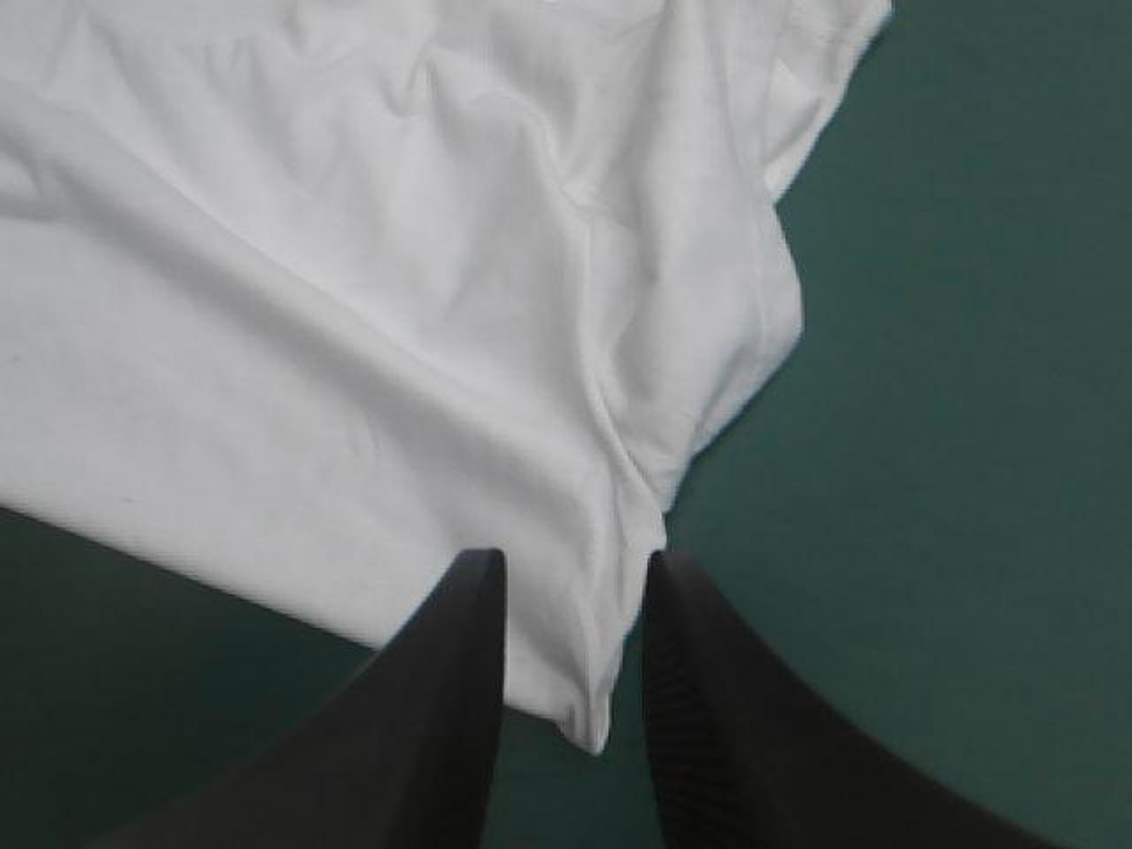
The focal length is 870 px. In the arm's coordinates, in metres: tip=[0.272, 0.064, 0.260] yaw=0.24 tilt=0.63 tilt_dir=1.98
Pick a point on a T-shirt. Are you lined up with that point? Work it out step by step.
T-shirt: pixel (382, 287)
Going straight down, the gripper lands at: (625, 616)
Gap right in the image ≈ -0.093 m
Gap up in the image ≈ 0.120 m
Image right, in the arm's axes = (cos(yaw), sin(yaw)) = (cos(0.24), sin(0.24)) = (0.971, 0.238)
Image up, in the arm's axes = (-sin(yaw), cos(yaw)) = (-0.238, 0.971)
Move = gap right * image right + gap up * image up = -0.093 * (0.971, 0.238) + 0.120 * (-0.238, 0.971) = (-0.119, 0.094) m
Goal = tip + move = (0.272, 0.064) + (-0.119, 0.094) = (0.153, 0.158) m
Length of the move = sqrt((-0.119)^2 + 0.094^2) = 0.152 m
Lined up (within 0.02 m)? 0.152 >= 0.02, so no
